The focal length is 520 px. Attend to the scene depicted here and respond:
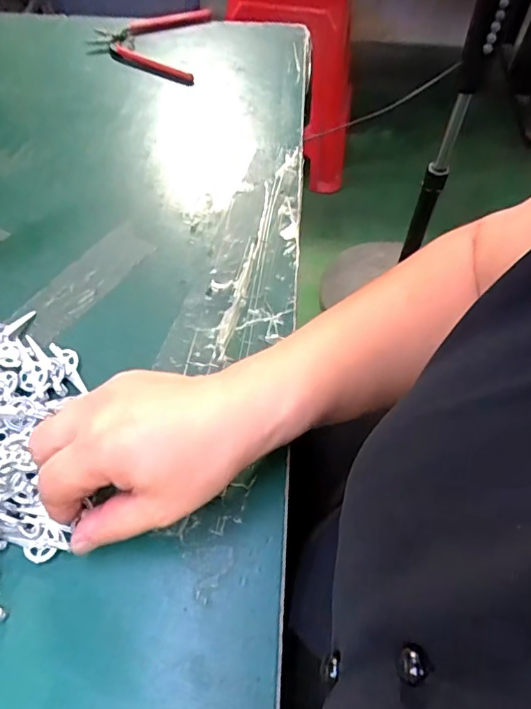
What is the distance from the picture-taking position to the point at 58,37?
1.893 feet

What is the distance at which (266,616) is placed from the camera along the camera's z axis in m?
0.270

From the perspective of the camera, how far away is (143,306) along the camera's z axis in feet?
1.257

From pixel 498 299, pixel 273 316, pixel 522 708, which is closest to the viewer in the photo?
pixel 522 708

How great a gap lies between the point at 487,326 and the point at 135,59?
0.518m

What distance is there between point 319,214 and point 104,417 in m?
1.334

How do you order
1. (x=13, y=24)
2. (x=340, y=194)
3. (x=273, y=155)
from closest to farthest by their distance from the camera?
(x=273, y=155) < (x=13, y=24) < (x=340, y=194)

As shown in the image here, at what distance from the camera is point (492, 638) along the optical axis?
14.2 cm

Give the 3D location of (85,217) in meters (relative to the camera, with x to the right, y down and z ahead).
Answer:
(-0.151, -0.114, 0.433)

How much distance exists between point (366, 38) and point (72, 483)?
234.7 cm

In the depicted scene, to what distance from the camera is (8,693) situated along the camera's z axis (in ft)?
0.826

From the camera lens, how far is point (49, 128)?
0.502 m

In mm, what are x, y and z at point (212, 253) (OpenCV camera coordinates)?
(-42, -80, 412)

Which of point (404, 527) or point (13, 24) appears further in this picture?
point (13, 24)

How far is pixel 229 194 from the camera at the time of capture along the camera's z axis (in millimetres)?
450

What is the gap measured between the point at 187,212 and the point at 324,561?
11.69 inches

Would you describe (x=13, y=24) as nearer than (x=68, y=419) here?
No

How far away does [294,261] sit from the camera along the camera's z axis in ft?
1.341

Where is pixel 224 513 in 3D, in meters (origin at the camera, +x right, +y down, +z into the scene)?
(-0.024, 0.092, 0.299)

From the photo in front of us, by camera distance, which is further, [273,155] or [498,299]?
[273,155]

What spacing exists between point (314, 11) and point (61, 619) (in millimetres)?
1345

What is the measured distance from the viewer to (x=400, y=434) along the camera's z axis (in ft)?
0.711

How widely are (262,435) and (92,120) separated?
414 millimetres
